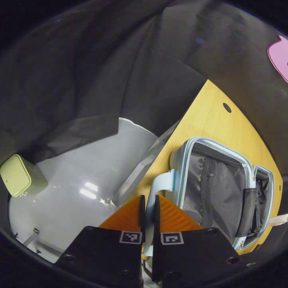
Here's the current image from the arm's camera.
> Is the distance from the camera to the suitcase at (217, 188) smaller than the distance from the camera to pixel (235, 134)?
Yes.
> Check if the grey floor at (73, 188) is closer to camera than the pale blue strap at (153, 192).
No.
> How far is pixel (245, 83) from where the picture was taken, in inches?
Seen from the camera, pixel (245, 83) lies at a depth of 14.5in.
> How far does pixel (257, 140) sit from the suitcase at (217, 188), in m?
Going straight from the suitcase at (217, 188) to pixel (257, 140) covers 0.547m.
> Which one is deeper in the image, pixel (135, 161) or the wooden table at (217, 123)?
When the wooden table at (217, 123) and pixel (135, 161) are compared by camera distance, the farther is pixel (135, 161).
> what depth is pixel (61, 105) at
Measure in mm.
Pixel (61, 105) is at a depth of 421mm.
